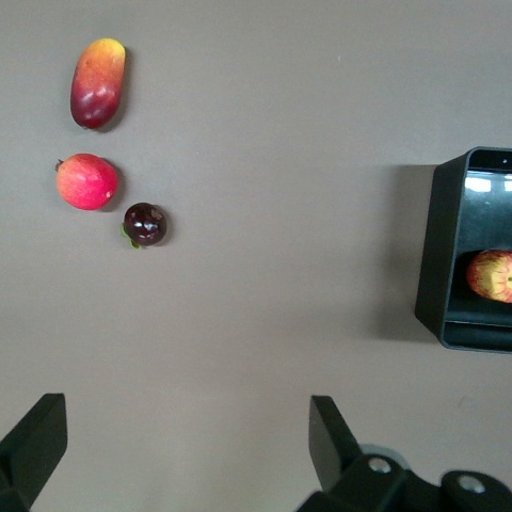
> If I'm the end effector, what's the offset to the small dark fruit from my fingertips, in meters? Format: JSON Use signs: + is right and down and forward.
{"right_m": -0.084, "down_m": -0.076, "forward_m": 0.406}
